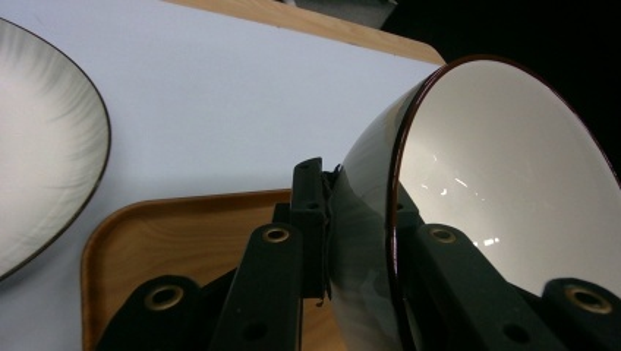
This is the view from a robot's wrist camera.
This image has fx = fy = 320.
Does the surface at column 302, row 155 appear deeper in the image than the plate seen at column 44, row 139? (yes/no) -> Yes.
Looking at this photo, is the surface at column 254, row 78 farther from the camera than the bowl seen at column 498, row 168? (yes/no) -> Yes.
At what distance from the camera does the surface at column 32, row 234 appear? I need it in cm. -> Around 14.6 centimetres.
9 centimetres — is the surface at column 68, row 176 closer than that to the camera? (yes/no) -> No.
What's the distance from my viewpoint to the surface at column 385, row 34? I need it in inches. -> Around 22.2 inches.
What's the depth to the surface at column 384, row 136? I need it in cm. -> Around 8.9 centimetres.
